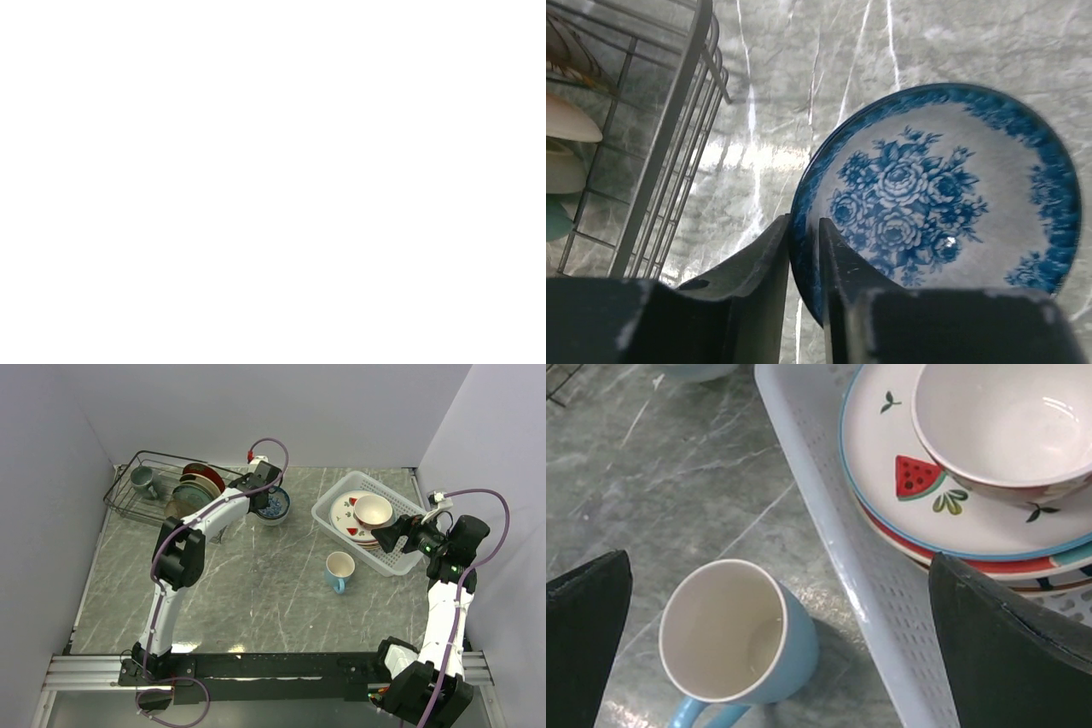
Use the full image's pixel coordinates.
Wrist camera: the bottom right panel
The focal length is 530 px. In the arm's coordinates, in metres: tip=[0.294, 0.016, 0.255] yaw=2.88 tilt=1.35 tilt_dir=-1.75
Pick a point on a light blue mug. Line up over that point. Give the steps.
Light blue mug: pixel (739, 644)
Going straight down, the gripper lands at: (876, 652)
Error right in the image ≈ -0.116 m
Error up in the image ≈ 0.026 m
Image right, in the arm's axes = (cos(yaw), sin(yaw)) = (cos(2.88), sin(2.88)) = (-0.966, 0.259)
Image up, in the arm's axes = (-sin(yaw), cos(yaw)) = (-0.259, -0.966)
Move = error right × image right + error up × image up = -0.116 × (-0.966, 0.259) + 0.026 × (-0.259, -0.966) = (0.105, -0.055) m
Target = tip + move = (0.294, 0.016) + (0.105, -0.055) = (0.399, -0.039) m
Distance to move = √(0.105² + (-0.055)²) = 0.119 m
Lined up to begin with (within 0.02 m)? 0.119 ≥ 0.02, so no
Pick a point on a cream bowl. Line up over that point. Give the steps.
Cream bowl: pixel (1033, 396)
Going straight down, the gripper lands at: (876, 652)
Error right in the image ≈ 0.098 m
Error up in the image ≈ 0.135 m
Image right, in the arm's axes = (cos(yaw), sin(yaw)) = (cos(2.88), sin(2.88)) = (-0.966, 0.259)
Image up, in the arm's axes = (-sin(yaw), cos(yaw)) = (-0.259, -0.966)
Move = error right × image right + error up × image up = 0.098 × (-0.966, 0.259) + 0.135 × (-0.259, -0.966) = (-0.130, -0.105) m
Target = tip + move = (0.294, 0.016) + (-0.130, -0.105) = (0.164, -0.089) m
Distance to move = √((-0.130)² + (-0.105)²) = 0.167 m
Lined up to begin with (within 0.02 m)? 0.167 ≥ 0.02, so no
